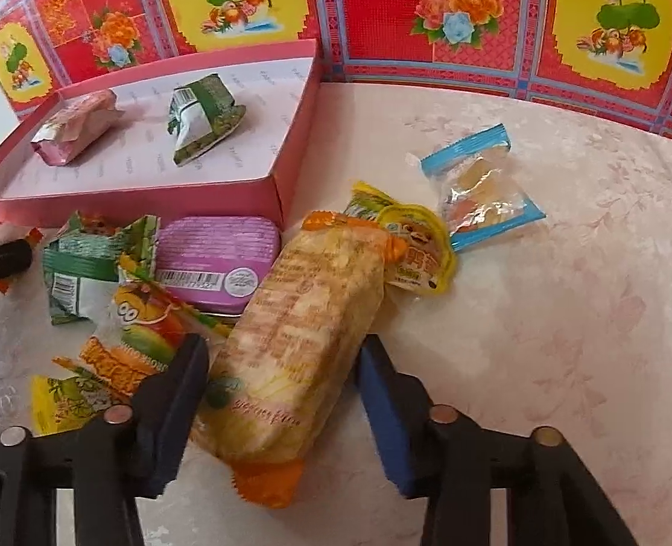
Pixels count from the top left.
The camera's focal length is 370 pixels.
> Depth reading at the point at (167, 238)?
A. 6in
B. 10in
A. 6in
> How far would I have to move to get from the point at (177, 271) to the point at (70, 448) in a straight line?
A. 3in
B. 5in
A. 3in
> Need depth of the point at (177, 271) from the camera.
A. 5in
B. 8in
A. 5in
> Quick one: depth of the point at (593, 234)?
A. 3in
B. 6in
B. 6in
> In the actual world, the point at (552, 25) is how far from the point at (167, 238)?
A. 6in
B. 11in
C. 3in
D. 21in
B. 11in
